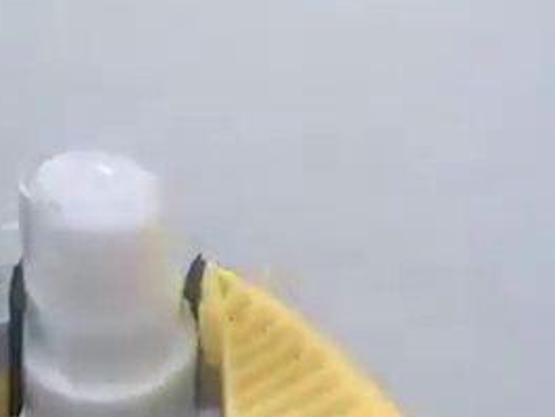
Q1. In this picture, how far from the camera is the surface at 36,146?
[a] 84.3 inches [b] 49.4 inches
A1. [b]

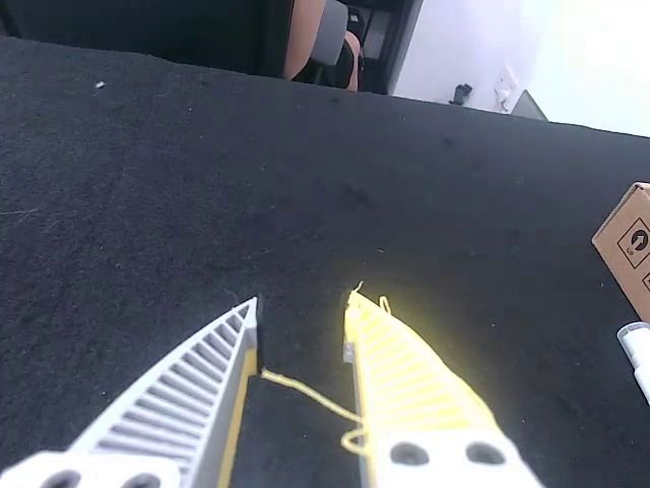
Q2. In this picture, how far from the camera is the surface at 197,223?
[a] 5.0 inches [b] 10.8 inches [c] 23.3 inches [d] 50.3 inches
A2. [b]

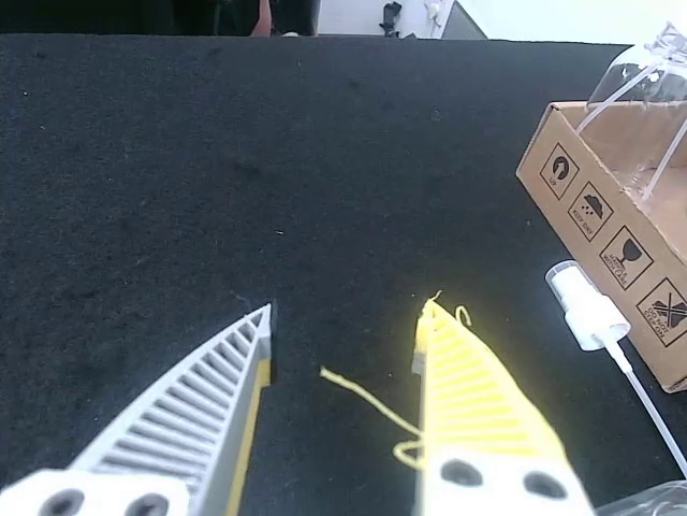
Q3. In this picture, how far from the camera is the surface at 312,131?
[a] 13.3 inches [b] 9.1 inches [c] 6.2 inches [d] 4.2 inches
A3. [a]

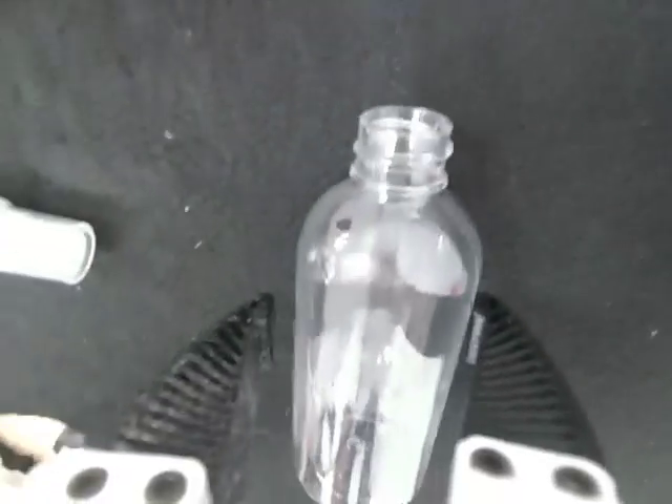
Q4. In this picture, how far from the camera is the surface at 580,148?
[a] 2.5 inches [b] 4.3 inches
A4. [b]

